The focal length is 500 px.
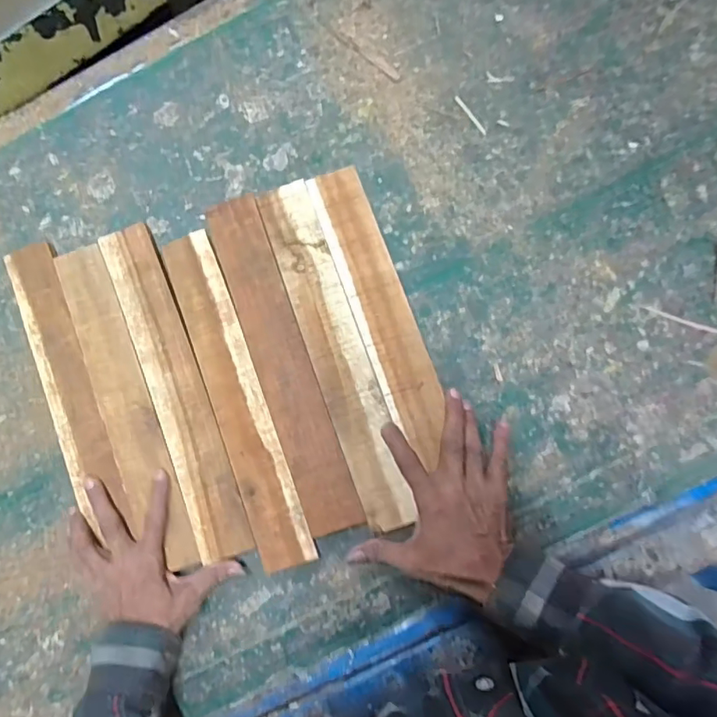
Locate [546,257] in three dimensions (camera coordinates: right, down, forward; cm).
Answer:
(18.6, -9.8, 56.8)

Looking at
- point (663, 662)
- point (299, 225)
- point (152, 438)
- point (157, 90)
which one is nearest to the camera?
point (663, 662)

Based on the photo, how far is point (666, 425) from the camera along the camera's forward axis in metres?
0.53

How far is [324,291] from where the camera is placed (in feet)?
1.72

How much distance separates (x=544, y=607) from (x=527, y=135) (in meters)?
0.47

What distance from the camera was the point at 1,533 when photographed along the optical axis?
46.4cm

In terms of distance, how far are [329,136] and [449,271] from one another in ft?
0.66

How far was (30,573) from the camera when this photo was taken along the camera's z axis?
459mm

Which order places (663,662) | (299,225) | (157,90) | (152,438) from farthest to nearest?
(157,90), (299,225), (152,438), (663,662)

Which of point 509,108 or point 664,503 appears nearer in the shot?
point 664,503

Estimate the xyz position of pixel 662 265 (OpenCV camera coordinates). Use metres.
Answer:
(0.297, -0.087, 0.571)

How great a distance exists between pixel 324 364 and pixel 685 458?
1.152ft

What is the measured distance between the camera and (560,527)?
0.50 m

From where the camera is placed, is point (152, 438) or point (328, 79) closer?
point (152, 438)

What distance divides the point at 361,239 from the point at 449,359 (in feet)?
0.50

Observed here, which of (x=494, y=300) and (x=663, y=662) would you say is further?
(x=494, y=300)

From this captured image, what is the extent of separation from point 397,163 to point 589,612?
46.5 centimetres

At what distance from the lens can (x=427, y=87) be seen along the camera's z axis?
1.989 feet

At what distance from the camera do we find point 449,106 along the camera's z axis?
0.60 m

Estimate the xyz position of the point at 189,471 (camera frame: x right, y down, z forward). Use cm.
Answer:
(-17.1, 11.4, 47.7)

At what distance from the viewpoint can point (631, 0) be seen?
63.7 cm

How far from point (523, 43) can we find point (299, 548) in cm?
58.6

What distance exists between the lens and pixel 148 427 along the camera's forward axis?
483 millimetres
